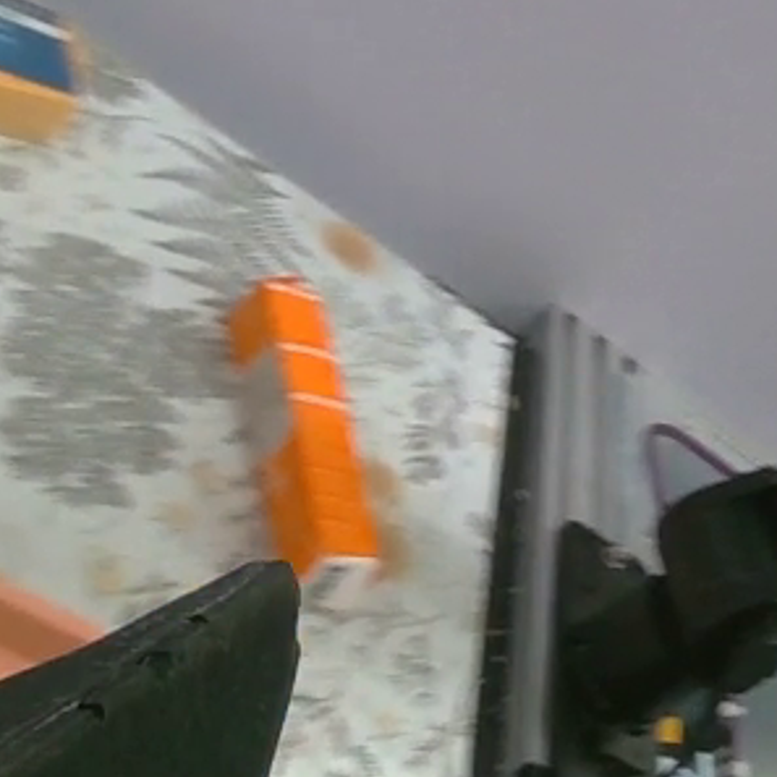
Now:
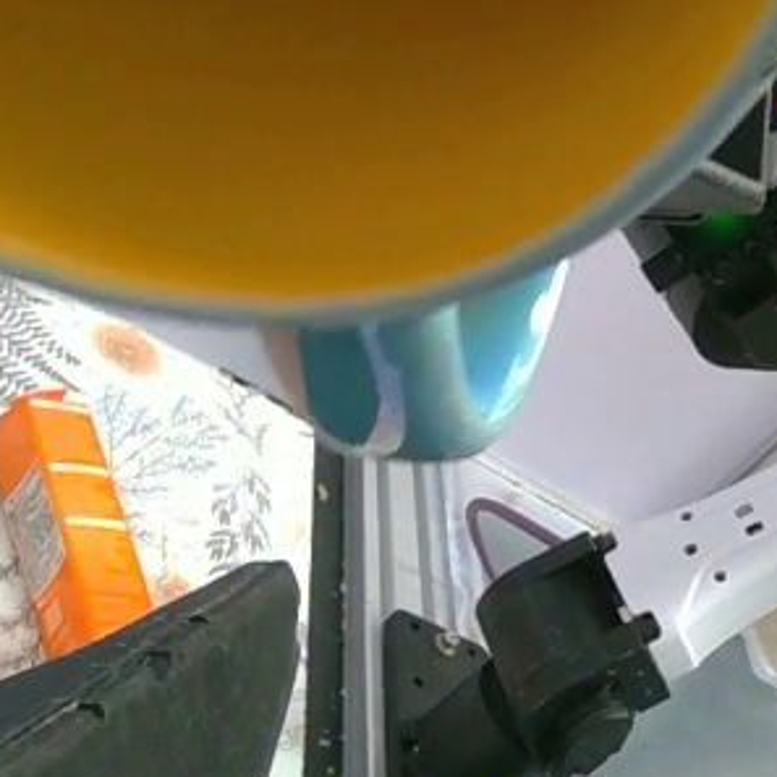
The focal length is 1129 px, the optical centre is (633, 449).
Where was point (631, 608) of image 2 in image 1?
out of view
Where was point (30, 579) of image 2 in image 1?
[258, 445]
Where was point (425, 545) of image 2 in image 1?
[601, 464]
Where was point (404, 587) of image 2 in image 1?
[580, 499]
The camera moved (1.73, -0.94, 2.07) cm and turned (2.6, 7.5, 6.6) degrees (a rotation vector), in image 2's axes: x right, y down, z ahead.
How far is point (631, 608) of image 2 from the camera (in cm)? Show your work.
In image 1: out of view, so can't triangulate
Depth ~ 49.6 cm
